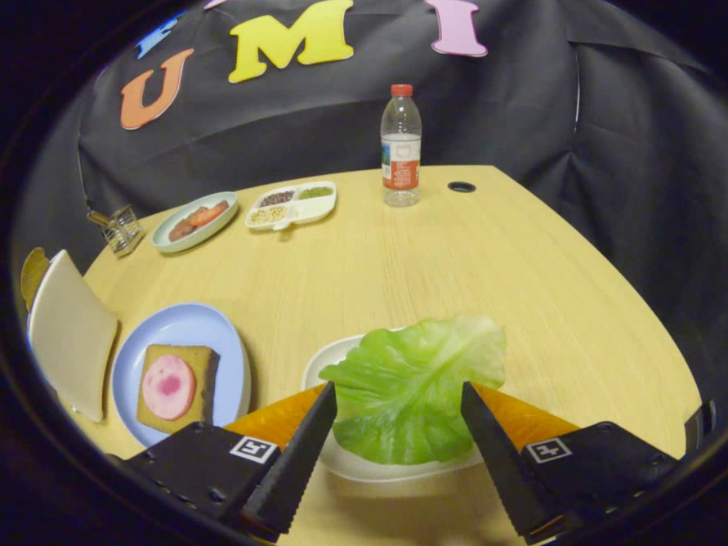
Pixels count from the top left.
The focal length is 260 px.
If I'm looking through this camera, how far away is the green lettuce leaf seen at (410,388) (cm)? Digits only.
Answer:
15.1
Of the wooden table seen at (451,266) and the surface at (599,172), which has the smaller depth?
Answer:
wooden table seen at (451,266)
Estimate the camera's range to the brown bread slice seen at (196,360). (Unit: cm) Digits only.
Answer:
20.4
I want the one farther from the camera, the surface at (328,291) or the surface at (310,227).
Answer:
surface at (310,227)
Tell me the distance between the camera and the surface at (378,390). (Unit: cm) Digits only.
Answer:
15.6
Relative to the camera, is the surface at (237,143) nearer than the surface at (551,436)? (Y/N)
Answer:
N
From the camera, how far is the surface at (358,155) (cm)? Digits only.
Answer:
69.0
